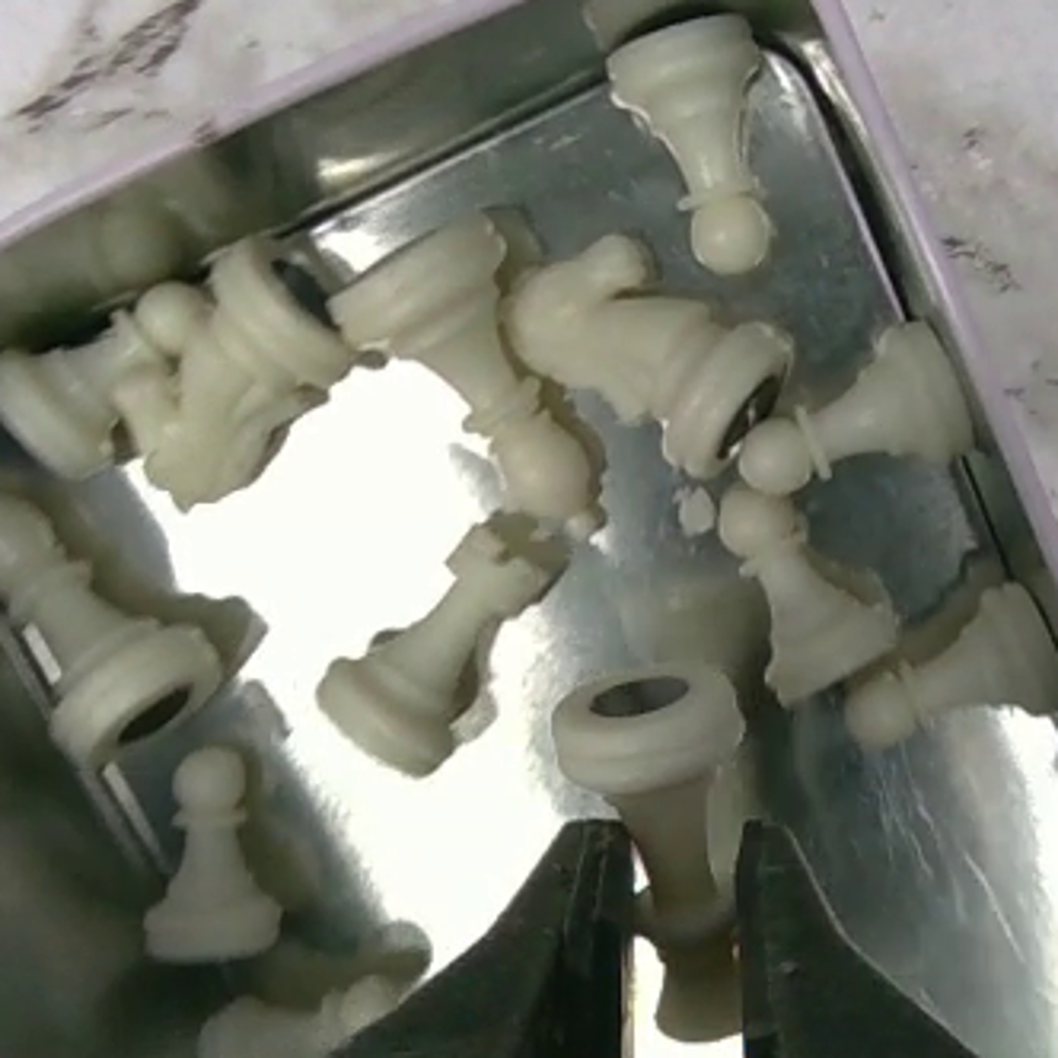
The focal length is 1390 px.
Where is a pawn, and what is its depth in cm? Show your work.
Pixel: (686, 65)
Endpoints: (663, 29), (770, 243)
Span in pixels = sqrt((770 - 663)**2 + (243 - 29)**2) = 239 px
True span ~ 2.3 cm
Distance from the camera = focal length * true span / span in pixels = 1390 * 2.3 / 239 = 13.4 cm
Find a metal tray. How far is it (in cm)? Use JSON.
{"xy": [986, 836], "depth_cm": 17.4}
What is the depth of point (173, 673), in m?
0.155
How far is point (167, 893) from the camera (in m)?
0.168
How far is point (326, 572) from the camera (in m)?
0.168
